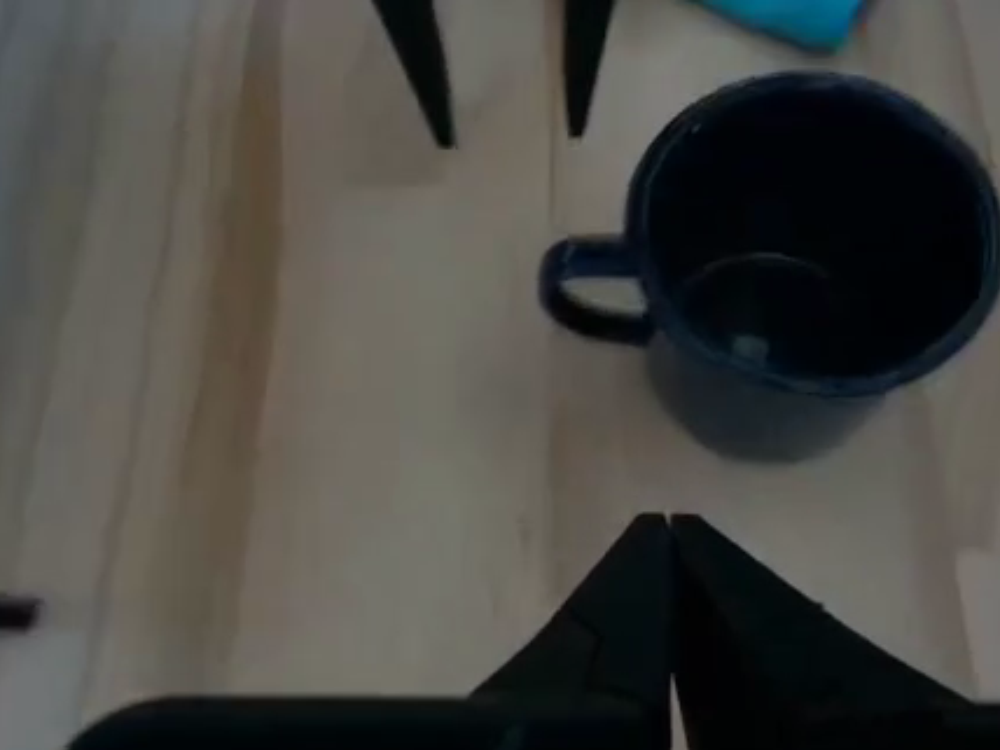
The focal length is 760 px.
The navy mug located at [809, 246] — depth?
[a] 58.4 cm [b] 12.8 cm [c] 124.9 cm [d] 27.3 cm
d
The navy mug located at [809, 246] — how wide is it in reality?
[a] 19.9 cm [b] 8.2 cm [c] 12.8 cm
c
